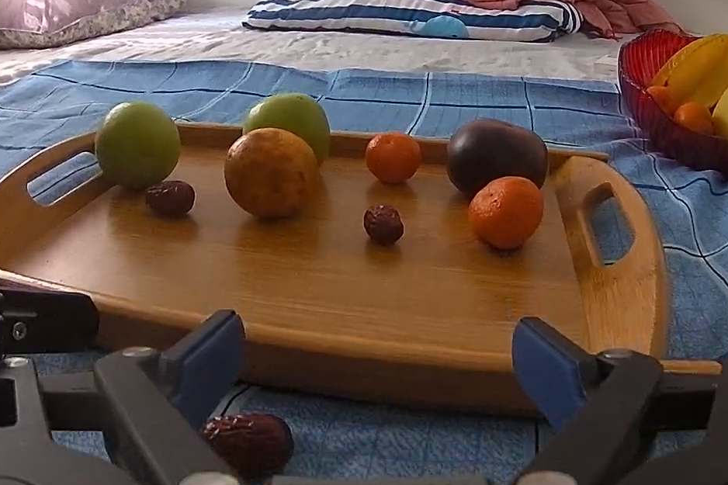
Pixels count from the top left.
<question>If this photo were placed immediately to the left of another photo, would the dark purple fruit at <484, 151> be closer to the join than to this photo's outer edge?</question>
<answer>yes</answer>
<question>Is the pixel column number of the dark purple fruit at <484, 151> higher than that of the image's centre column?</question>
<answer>yes</answer>
